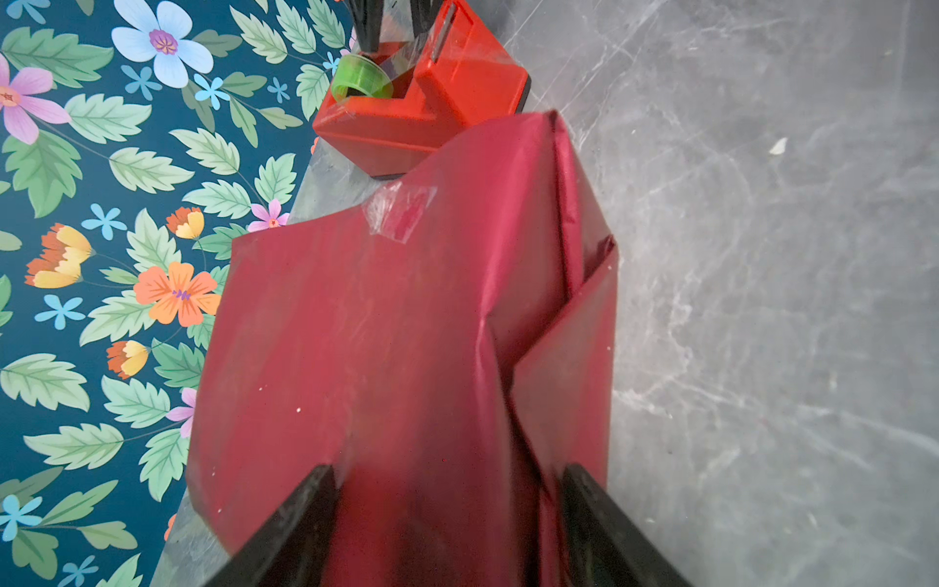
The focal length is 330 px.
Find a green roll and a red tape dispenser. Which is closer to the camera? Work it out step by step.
Green roll: at (360, 76), depth: about 21.9 cm
Red tape dispenser: at (458, 86), depth: about 17.7 cm
Comparison: 17.7 < 21.9
Closer: red tape dispenser
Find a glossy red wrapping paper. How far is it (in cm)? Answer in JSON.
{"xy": [412, 353], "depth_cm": 8.4}
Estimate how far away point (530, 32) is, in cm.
22.5
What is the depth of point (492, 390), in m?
0.065
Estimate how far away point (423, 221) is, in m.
0.100
